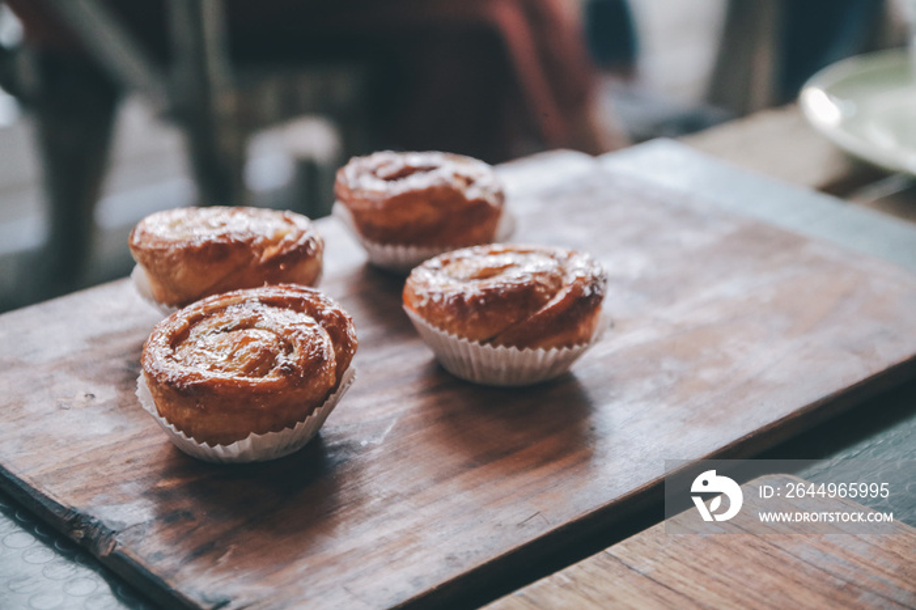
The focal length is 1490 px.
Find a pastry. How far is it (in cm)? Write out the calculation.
Location: (247, 363)
Edges: (148, 389), (352, 331)
Span in the image = √((352 − 148)² + (389 − 331)²) = 212 px
Real span ≈ 7.5 cm
Depth = focal length × real span ÷ span in the image = 1490 × 7.5 ÷ 212 = 52.7 cm
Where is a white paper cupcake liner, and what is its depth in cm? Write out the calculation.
Location: (251, 443)
Edges: (168, 435), (322, 424)
Span in the image = √((322 − 168)² + (435 − 424)²) = 154 px
Real span ≈ 5.4 cm
Depth = focal length × real span ÷ span in the image = 1490 × 5.4 ÷ 154 = 52.2 cm
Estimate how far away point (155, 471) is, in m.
0.521
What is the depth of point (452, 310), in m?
0.574
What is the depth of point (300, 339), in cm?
53.5
